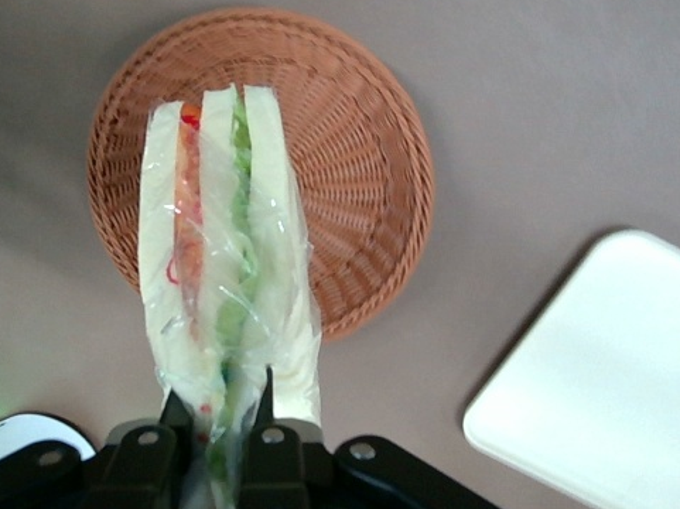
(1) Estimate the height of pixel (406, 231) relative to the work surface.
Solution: 48 millimeters.
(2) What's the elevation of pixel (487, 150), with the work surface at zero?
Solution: 0 millimeters.
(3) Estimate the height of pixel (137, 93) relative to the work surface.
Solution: 43 millimeters.
